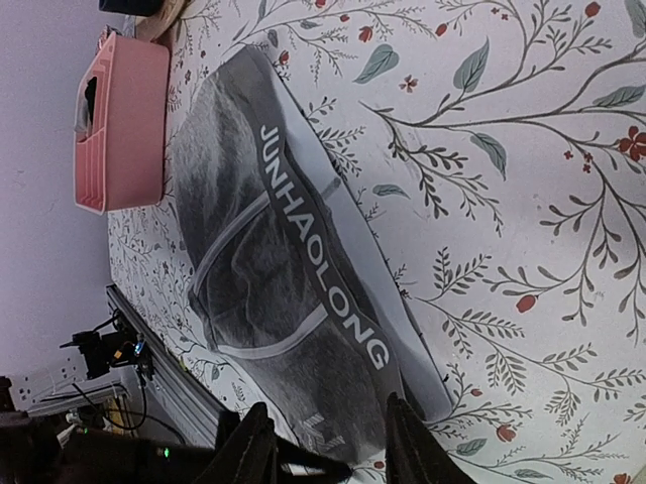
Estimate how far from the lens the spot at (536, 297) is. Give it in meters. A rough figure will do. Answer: 0.15 m.
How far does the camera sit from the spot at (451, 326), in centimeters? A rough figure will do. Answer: 18 cm.
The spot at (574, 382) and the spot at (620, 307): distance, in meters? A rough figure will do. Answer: 0.04 m.
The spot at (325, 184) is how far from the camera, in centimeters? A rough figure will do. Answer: 23 cm.
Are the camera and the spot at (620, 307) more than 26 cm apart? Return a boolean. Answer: False
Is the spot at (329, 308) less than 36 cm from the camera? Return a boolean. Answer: True
